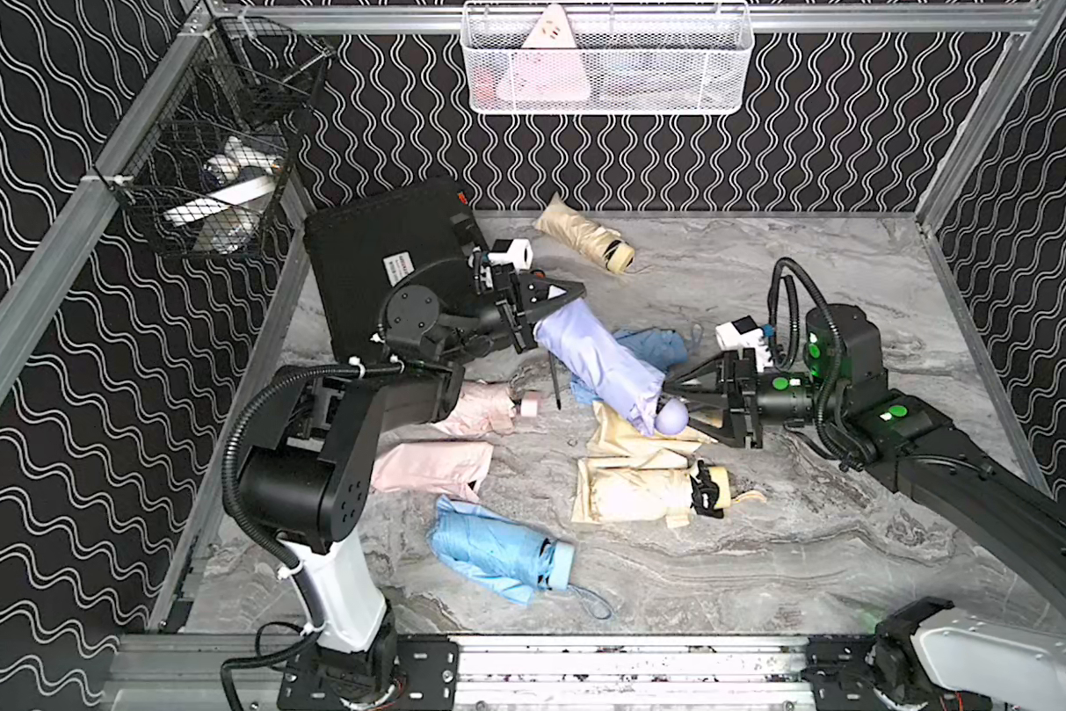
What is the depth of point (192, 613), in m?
0.803
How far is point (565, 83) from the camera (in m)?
0.899
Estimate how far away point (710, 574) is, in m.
0.835
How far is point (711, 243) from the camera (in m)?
1.194
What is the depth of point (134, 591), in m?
0.807
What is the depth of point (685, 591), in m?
0.823
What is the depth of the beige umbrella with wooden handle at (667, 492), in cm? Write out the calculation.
Endpoints: (574, 492), (760, 492)
True span ~ 25.1 cm
Apparent span = 760 - 574 = 186 px
Focal length ~ 660 px
Distance from the camera = focal length * true span / apparent span = 660 * 25.1 / 186 = 89.1 cm
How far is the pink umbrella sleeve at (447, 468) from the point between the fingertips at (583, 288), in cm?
31.2
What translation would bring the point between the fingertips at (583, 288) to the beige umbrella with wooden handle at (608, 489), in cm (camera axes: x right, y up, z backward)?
3.3, -26.3, -6.9
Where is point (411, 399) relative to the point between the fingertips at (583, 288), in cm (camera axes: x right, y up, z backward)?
-17.3, -11.1, 12.6
